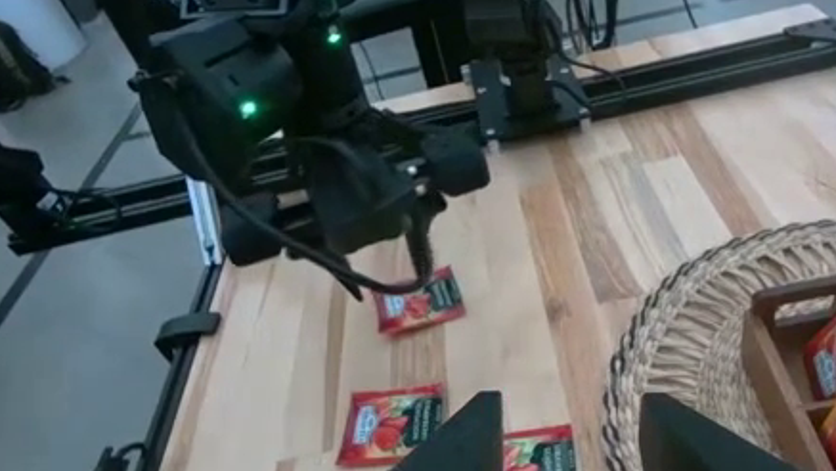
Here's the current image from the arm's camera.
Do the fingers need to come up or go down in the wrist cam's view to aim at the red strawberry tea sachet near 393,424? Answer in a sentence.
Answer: In the camera picture, the jaws need to travel toward the red strawberry tea sachet near 393,424 by going down.
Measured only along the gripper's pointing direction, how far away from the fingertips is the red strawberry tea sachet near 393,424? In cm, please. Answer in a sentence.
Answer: Moving straight along its axis, the tool tip reaches the level of the red strawberry tea sachet near 393,424 after 30.7 centimeters.
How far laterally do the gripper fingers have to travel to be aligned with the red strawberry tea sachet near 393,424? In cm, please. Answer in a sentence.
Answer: The TCP must translate sideways to align with the red strawberry tea sachet near 393,424, by 10.0 centimeters left.
